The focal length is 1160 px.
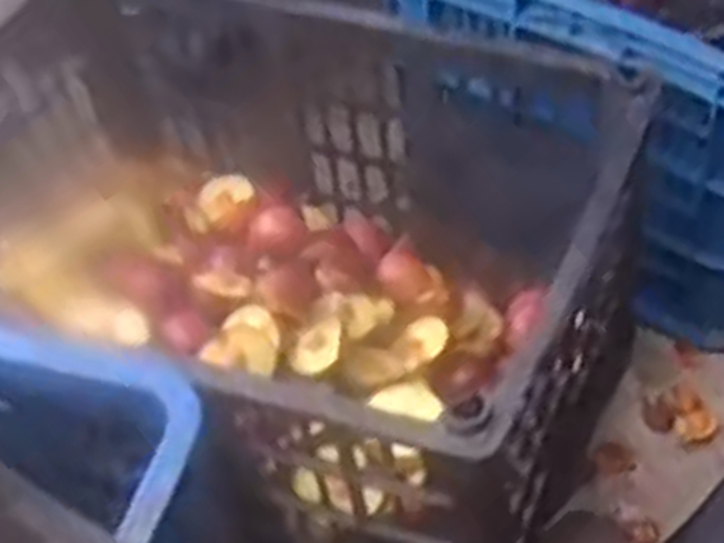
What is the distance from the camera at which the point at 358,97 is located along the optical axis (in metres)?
0.90

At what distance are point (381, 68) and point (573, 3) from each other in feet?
0.51

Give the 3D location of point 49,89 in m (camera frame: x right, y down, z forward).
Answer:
(-0.238, -0.142, 0.951)

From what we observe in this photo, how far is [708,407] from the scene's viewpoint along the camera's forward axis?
915 mm

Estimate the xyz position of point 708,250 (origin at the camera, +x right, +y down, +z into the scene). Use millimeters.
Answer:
(274, -16, 893)

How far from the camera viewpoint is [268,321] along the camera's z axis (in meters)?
0.84

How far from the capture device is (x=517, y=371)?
2.021 feet

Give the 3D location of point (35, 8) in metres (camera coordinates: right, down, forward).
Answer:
(-0.250, -0.206, 0.953)

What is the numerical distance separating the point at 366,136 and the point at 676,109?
25.5 cm

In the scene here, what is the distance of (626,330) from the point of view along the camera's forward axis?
3.184ft

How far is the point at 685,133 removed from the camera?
2.694 feet

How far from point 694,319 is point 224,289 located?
39.0cm

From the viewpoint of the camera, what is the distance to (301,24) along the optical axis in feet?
2.86

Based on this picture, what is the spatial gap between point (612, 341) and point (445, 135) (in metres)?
0.22

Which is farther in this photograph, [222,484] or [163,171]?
[163,171]

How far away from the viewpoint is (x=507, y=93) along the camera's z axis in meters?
0.90

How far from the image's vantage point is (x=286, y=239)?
0.93 m

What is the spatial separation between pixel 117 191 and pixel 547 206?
34.4 cm

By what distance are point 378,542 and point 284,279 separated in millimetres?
248
